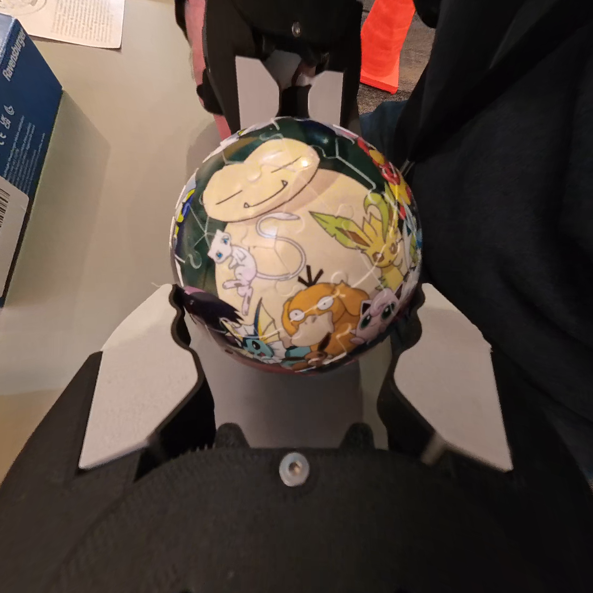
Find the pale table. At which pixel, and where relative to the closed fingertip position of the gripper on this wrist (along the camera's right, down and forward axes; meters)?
(138,134), offset (-0.138, -0.131, 0.074)

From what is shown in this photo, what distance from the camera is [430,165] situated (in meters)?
0.20

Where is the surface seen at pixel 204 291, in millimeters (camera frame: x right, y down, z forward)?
(-34, -2, 93)

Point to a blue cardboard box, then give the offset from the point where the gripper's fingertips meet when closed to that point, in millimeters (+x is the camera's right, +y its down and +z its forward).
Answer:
[19, 154], offset (-195, -90, 32)

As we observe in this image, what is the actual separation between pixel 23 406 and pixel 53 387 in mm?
18

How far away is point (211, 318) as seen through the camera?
98 millimetres

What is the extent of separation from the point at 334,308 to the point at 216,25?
15.5 cm

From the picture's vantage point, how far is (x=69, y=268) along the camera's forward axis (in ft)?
0.60

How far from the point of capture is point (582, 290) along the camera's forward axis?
0.443 feet

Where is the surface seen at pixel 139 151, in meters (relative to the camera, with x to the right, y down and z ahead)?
(-0.135, -0.124, 0.214)

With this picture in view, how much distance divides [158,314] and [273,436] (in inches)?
5.26

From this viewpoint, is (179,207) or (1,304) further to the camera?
(1,304)

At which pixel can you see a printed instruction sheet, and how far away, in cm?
(77, 22), 23.0 cm

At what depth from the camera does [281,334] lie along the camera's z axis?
0.09m

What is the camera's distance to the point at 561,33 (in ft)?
0.40

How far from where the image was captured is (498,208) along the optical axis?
15.6cm

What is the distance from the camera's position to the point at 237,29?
0.13 metres

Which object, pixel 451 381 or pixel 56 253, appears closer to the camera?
pixel 451 381

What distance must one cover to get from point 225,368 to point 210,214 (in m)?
0.13

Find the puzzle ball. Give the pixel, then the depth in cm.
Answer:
(296,244), 8.1 cm

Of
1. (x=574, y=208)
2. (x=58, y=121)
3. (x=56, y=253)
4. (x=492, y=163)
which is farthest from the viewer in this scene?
(x=58, y=121)
